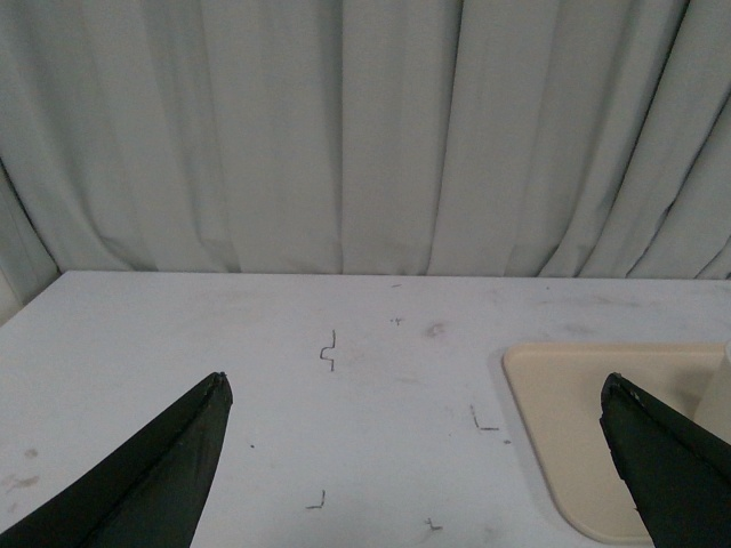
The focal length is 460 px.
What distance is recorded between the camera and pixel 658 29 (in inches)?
17.61

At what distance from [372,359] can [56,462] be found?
296 mm

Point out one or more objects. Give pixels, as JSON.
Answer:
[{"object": "plate", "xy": [571, 424]}]

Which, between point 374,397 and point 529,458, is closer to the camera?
point 529,458

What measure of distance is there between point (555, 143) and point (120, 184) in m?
0.517

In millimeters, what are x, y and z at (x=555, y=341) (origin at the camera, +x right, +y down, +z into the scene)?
(218, 70, 518)

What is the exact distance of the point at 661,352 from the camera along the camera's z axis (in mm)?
506

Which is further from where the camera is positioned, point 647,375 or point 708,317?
point 708,317

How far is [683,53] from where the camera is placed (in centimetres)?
45.3

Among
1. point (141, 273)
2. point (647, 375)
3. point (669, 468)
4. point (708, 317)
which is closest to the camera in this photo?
point (669, 468)

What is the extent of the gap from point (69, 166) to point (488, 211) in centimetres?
50.5

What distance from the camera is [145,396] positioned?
440 millimetres

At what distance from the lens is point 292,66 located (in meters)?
0.463

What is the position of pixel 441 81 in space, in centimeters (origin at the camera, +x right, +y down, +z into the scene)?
(7.9, -20.7, 47.1)

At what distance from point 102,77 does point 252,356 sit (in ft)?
1.076

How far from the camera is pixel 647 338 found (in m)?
0.528

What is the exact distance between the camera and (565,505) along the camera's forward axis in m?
0.341

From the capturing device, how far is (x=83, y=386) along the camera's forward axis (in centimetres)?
45.0
